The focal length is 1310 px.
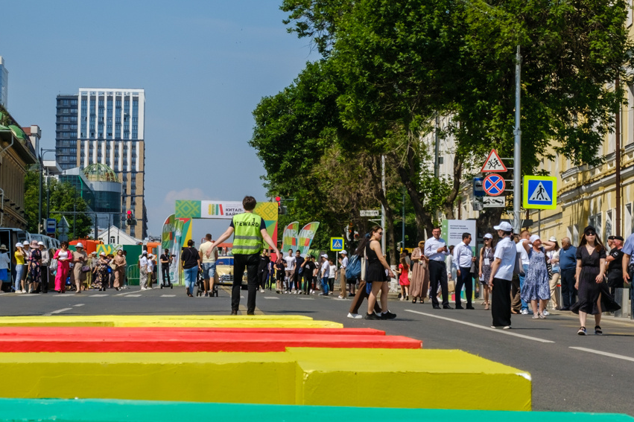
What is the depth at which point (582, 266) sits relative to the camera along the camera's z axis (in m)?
21.4

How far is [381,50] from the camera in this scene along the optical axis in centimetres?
4030

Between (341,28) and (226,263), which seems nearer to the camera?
(341,28)

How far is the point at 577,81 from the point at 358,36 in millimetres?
6673

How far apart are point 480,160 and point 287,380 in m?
42.6

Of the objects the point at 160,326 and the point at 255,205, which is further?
the point at 255,205

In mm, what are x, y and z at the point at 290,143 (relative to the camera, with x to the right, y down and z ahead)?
(-1564, -3878, 75175)

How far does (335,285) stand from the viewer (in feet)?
200

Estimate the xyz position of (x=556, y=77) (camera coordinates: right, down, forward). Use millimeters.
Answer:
(7282, -4111, 41201)

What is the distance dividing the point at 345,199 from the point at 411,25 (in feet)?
91.0

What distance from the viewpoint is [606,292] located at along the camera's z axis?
894 inches

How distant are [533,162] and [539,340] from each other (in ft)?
76.8

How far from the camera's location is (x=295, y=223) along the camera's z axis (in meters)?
70.8

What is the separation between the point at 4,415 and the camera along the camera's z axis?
2.55 metres

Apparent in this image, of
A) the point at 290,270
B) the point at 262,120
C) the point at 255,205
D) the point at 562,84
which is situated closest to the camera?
the point at 255,205

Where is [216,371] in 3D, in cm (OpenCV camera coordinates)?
(-27, 44, 354)

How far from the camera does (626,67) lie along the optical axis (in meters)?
43.8

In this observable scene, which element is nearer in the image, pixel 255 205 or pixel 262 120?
pixel 255 205

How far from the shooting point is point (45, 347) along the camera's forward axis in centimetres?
413

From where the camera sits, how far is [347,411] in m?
2.74

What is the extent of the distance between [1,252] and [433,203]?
2474 cm

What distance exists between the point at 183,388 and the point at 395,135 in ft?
132

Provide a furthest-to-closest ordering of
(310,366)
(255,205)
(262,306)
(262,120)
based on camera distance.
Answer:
(262,120) > (262,306) > (255,205) > (310,366)
